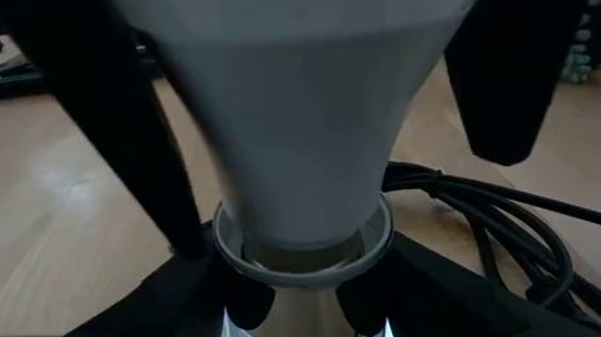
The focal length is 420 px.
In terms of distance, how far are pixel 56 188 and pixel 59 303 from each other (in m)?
0.119

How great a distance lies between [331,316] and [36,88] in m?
0.505

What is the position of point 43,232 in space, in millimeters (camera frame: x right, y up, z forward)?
(-148, -37, 228)

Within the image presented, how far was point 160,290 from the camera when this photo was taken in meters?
0.070

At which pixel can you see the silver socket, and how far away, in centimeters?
[299,309], 8.3 centimeters

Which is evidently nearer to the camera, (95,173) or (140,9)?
(140,9)

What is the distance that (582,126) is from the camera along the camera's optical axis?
297 millimetres

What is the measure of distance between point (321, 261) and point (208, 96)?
39 millimetres

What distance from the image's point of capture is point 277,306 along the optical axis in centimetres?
8.4

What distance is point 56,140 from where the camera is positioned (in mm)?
347

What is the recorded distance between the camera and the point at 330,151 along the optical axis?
0.069 m

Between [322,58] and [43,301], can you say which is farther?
[43,301]

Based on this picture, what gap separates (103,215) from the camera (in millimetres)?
241

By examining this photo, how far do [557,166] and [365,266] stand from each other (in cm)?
21.9

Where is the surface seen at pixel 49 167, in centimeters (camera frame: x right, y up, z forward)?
(-18.8, 0.1, 29.9)

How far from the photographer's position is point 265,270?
0.082 m

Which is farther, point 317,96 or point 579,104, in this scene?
point 579,104

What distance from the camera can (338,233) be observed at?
0.082 meters
